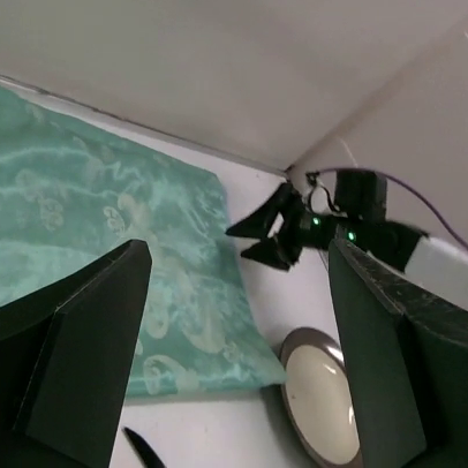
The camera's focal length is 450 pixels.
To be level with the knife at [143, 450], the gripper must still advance 0.006 metres.
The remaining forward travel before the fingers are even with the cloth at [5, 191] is 0.240 metres.
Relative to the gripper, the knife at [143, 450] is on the left.
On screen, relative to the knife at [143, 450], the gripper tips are higher.
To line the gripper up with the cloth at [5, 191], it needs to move 0.271 metres to the left.
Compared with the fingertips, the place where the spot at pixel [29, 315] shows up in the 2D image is lower.
